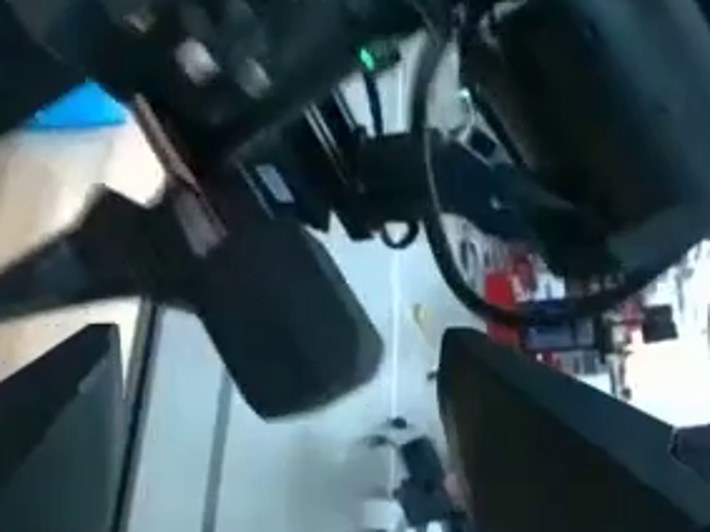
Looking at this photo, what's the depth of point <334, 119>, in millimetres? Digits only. 218
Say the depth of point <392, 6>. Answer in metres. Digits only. 0.187
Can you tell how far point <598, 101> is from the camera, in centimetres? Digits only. 20.5
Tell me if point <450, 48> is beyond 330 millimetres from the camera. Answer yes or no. No.
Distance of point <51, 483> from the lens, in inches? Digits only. 2.8
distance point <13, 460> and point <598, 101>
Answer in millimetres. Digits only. 174
